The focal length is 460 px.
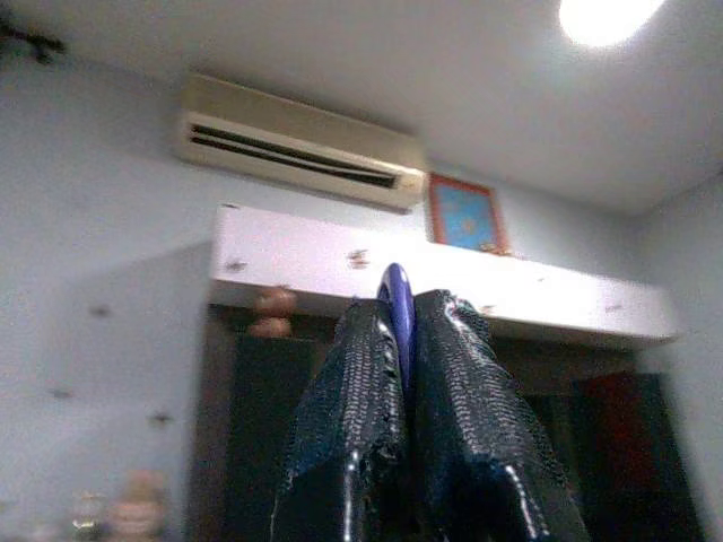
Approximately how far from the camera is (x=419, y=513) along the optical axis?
0.062 metres

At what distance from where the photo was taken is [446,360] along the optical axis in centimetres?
7.0

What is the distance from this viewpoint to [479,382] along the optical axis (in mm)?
65

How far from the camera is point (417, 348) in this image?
0.255ft

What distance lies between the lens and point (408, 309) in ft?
0.276

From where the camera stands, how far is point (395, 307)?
0.277 feet

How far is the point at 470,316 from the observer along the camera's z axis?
87 millimetres

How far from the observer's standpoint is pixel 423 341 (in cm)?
7.7
